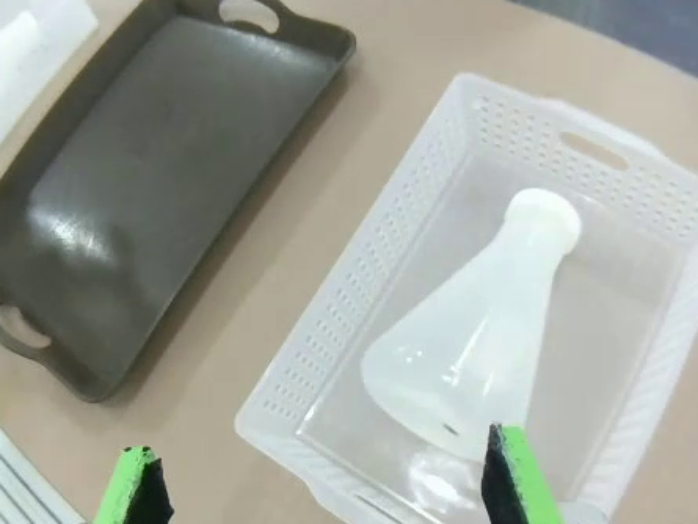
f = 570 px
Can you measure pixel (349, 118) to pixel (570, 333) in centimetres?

Estimated: 25.5 centimetres.

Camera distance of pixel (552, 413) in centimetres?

It's roughly 36.0 centimetres from the lens.

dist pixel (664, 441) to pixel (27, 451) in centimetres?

It comes to 51.5 centimetres.

